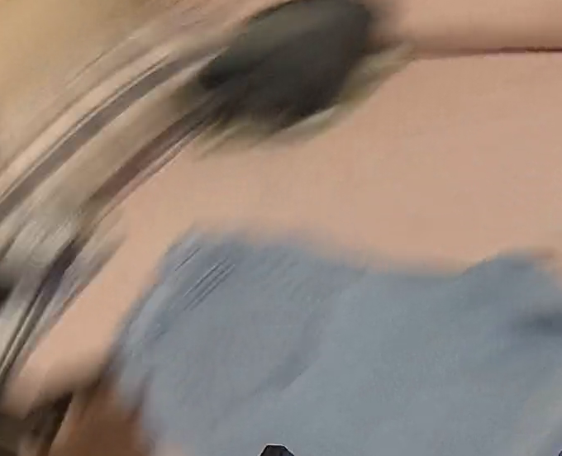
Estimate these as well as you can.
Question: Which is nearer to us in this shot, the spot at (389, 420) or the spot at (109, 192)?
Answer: the spot at (389, 420)

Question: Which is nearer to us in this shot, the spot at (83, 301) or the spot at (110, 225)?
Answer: the spot at (83, 301)

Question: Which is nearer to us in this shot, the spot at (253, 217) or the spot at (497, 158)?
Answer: the spot at (497, 158)

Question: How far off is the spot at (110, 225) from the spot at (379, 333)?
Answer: 49.6 cm

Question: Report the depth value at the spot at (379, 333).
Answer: 30.7 cm

